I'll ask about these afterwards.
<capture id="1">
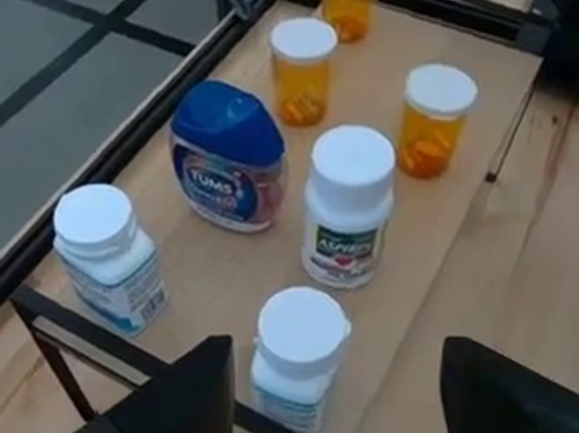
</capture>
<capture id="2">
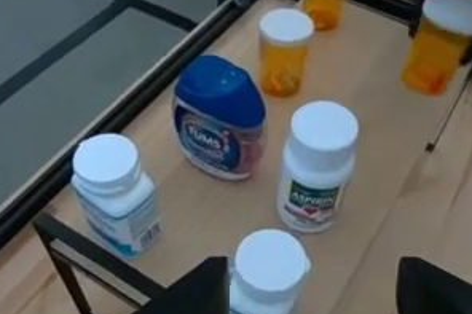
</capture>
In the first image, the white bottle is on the left.
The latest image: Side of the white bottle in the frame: right.
